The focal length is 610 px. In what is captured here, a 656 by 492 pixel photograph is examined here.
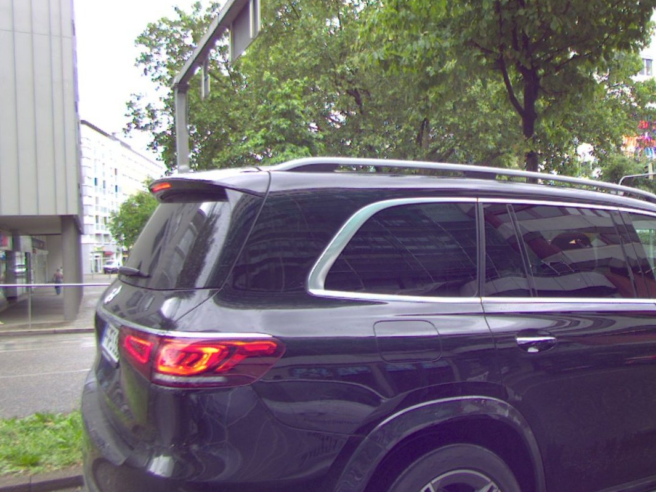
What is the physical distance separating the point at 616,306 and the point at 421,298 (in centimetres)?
102

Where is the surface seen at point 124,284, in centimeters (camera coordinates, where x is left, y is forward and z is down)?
(76, 237, 14)

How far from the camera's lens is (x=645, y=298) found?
2.99 meters

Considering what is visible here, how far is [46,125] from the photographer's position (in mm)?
21740

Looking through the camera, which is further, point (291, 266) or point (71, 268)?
point (71, 268)

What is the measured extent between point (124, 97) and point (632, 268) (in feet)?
90.8

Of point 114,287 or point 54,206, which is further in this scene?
point 54,206

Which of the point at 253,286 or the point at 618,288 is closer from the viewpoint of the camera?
the point at 253,286

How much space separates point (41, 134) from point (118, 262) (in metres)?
21.3

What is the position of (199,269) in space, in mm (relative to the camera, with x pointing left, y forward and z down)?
(416, 2046, 74)

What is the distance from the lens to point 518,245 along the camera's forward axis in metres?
2.56

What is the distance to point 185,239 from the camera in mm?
2208

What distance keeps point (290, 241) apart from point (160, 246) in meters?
0.46

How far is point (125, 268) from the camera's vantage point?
8.10ft

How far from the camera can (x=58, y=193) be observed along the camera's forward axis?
2184 cm

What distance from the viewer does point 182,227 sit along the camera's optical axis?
88.5 inches

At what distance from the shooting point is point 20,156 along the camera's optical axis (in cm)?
2145

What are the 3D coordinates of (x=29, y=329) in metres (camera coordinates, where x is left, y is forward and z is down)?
(6.51, 14.07, 1.77)

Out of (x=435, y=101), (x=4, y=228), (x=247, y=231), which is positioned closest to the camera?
(x=247, y=231)

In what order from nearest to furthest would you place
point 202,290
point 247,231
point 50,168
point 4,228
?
point 202,290
point 247,231
point 50,168
point 4,228

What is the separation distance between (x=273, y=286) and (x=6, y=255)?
1600 inches

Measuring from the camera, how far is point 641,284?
2.81m

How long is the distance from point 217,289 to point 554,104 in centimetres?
632
